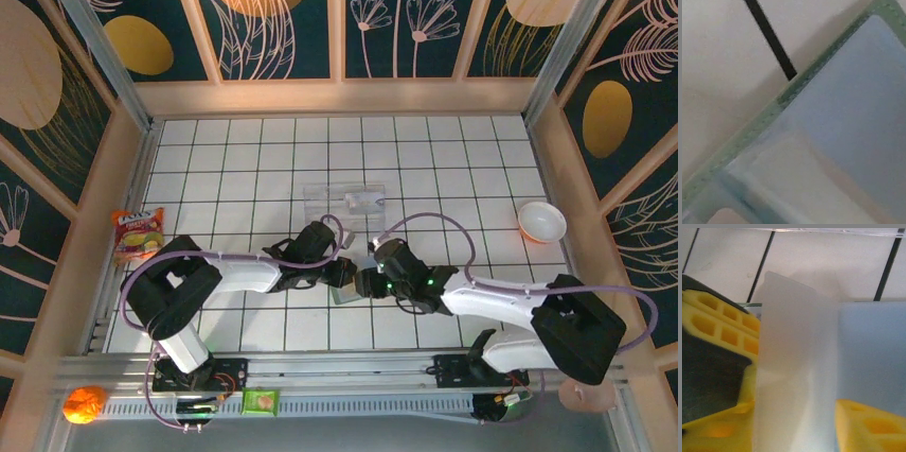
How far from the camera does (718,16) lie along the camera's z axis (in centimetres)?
11.9

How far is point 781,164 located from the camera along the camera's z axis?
113mm

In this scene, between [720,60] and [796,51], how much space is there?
0.023 metres

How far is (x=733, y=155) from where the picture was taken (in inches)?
4.38

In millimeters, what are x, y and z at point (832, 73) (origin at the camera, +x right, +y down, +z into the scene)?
(12, -12, 131)

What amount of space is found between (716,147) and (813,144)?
28mm

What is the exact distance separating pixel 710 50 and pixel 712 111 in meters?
0.016

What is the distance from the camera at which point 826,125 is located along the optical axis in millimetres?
126

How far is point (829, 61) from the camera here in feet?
0.432

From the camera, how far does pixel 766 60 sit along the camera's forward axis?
123mm

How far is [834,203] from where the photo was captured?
0.107m

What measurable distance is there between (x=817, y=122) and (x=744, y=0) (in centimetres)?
3.9

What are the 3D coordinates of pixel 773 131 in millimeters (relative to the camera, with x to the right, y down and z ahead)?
(-5, 6, 117)

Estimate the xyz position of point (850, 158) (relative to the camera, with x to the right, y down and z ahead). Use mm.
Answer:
(17, 14, 127)

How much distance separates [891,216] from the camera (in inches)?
4.96

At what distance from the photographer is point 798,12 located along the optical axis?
0.131 meters

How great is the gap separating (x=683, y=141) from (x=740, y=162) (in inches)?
0.58

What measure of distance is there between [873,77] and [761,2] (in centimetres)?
4.1
